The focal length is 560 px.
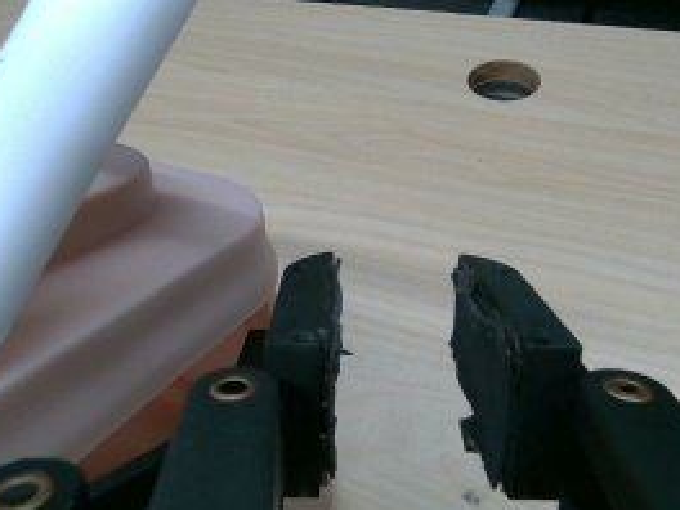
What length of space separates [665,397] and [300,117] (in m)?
0.35

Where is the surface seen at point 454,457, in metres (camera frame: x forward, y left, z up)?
(0.230, -0.048, -0.084)

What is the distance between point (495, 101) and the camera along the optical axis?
0.38 m

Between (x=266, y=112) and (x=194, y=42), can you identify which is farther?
(x=194, y=42)

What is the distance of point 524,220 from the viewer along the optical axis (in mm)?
306

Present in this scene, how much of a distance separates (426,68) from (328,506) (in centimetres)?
30.9

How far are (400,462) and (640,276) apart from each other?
0.496ft

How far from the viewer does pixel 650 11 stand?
148.9 cm

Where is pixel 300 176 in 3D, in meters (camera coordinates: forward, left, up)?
(0.350, 0.025, 0.049)

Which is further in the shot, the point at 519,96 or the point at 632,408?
the point at 519,96

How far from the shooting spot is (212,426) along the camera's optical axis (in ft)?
0.21

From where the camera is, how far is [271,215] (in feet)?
1.09

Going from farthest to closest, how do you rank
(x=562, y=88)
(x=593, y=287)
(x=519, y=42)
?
(x=519, y=42) → (x=562, y=88) → (x=593, y=287)

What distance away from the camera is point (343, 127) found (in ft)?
1.23

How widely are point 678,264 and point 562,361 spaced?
0.812ft

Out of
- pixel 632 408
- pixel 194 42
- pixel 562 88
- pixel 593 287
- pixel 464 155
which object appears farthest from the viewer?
pixel 194 42

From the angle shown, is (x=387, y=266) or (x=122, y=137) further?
(x=122, y=137)

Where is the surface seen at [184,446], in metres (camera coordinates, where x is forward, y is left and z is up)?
(0.061, 0.017, -0.021)

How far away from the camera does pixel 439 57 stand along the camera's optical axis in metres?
0.41

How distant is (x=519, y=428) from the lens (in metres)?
0.08

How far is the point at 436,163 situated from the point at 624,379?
0.28 m

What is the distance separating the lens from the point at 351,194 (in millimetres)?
335
